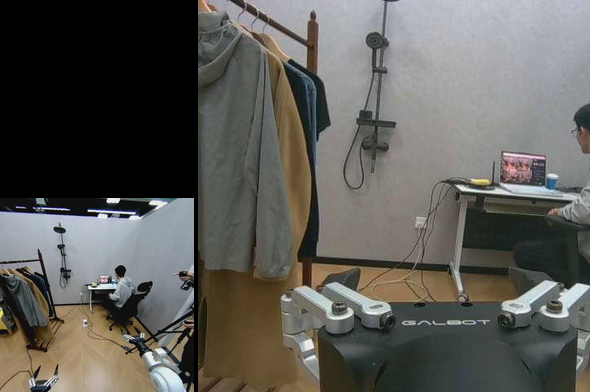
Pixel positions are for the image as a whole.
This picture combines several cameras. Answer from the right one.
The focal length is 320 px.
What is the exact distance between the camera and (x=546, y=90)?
2.299 m

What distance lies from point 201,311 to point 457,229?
161.0 centimetres

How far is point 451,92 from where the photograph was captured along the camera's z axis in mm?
2318

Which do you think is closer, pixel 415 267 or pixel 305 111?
pixel 305 111

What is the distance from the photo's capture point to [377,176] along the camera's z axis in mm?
2431

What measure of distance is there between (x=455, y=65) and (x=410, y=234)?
1297 mm

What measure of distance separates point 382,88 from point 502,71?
871 mm

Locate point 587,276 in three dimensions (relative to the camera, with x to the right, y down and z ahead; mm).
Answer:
(916, 382, 1451)

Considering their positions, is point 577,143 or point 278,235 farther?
point 577,143

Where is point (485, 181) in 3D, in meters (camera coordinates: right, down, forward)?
(0.613, -0.100, 2.110)

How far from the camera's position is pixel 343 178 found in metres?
2.436

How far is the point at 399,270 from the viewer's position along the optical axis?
250.9 cm

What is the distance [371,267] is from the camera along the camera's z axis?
2529 millimetres

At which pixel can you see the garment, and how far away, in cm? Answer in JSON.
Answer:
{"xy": [321, 98], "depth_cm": 120.0}

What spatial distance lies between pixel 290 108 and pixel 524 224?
1.866 metres

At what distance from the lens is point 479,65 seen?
89.85 inches

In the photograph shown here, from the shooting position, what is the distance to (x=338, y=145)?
7.860 ft
